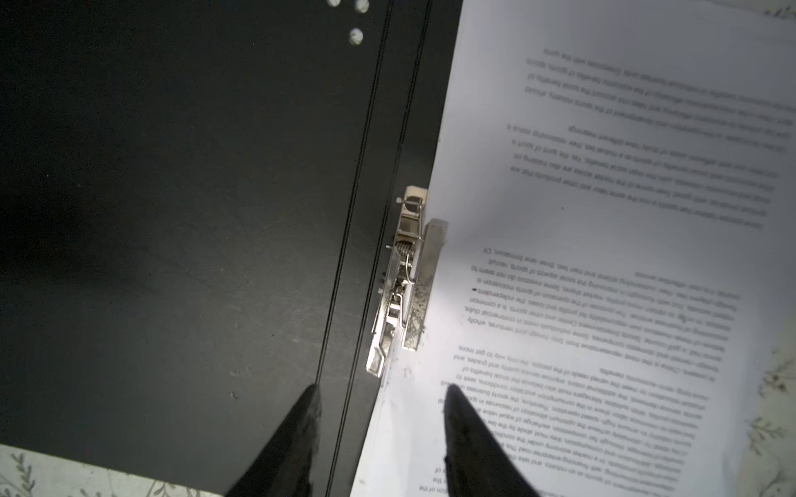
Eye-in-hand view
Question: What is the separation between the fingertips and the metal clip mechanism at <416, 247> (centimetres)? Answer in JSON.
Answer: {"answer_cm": 8.1}

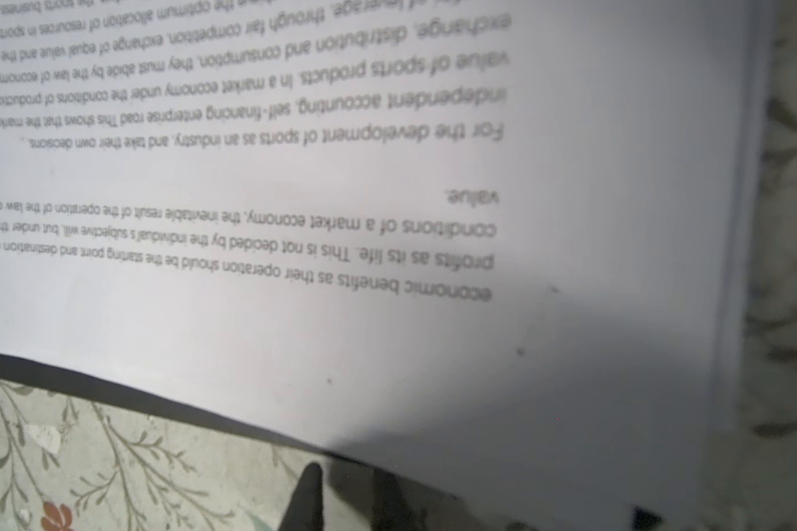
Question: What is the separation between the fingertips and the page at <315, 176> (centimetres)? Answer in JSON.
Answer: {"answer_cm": 6.9}

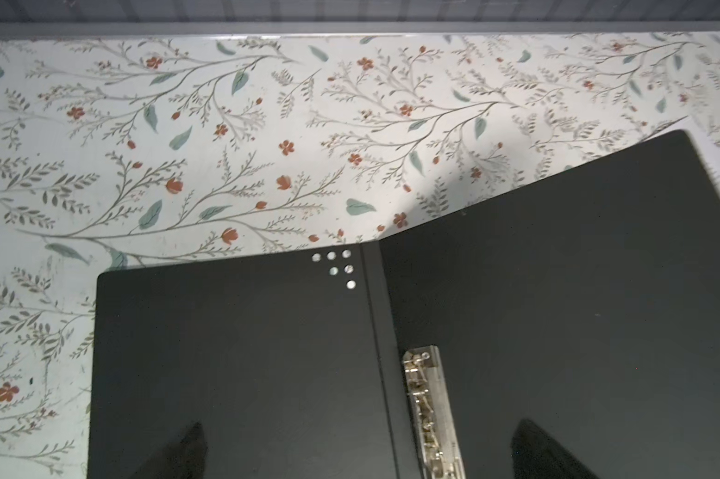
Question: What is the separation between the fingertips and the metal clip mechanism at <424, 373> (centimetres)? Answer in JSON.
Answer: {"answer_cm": 19.0}

